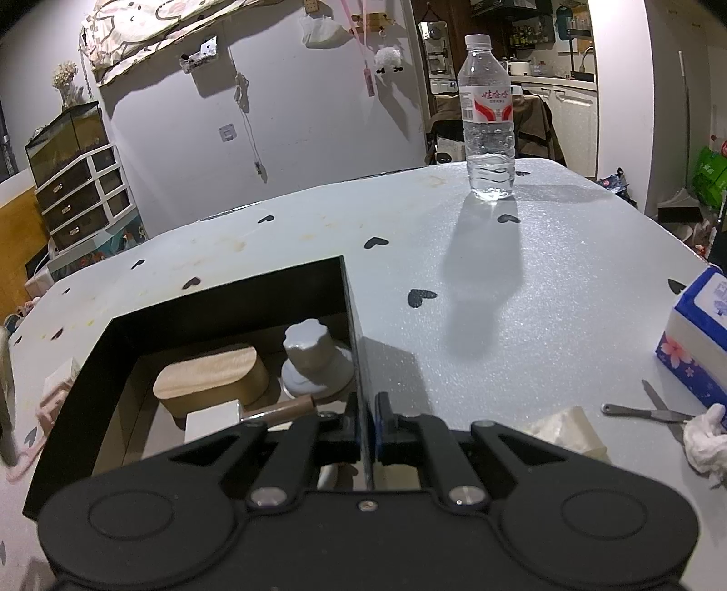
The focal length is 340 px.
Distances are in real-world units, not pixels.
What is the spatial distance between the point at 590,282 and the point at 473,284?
0.11 m

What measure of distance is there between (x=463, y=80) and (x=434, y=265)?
0.25 meters

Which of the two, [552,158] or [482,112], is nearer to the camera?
[482,112]

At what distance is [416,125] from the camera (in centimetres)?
100.3

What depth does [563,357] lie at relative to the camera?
0.644 ft

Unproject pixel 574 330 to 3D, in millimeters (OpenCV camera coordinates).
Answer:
(146, 11, 212)

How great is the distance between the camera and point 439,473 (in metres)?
0.06

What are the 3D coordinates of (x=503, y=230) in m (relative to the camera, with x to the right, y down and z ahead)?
(0.143, -0.091, 0.339)

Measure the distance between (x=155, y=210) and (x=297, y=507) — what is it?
4.521 feet

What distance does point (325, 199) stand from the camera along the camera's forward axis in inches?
19.84

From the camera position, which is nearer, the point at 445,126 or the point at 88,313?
the point at 88,313

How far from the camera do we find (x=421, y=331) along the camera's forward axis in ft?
0.79

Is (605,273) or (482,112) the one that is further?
(482,112)

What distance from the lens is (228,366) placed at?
208 millimetres

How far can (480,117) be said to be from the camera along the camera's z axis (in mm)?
343

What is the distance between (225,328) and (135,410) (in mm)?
105

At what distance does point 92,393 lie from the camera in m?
0.17
